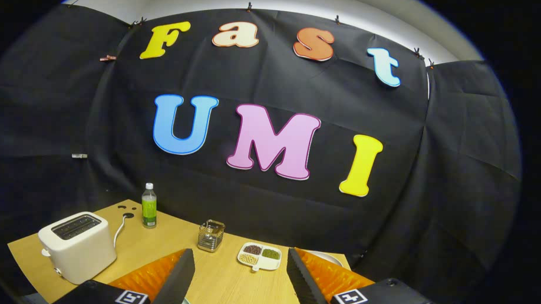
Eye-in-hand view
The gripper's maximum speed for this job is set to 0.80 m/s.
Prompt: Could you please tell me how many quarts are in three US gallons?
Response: There are 12 US quarts in three US gallons.

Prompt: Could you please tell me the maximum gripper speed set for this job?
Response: 0.80 m/s

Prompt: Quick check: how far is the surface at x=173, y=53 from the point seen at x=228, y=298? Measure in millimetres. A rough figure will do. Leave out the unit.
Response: 1248

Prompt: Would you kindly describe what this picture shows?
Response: A wide-angle view from a gripper with orange-lined fingers shows a table with a white toaster, a bottle with a green label, a clear container and a white divided dish, in front of a black cloth with large colourful letters.

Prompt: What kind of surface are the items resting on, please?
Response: A light wooden table

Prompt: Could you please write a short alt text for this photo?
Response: Colourful letters spelling "Fast UMI" hang on a black cloth above a table with a toaster and a bottle.

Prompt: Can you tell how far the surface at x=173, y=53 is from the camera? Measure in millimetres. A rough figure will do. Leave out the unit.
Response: 829

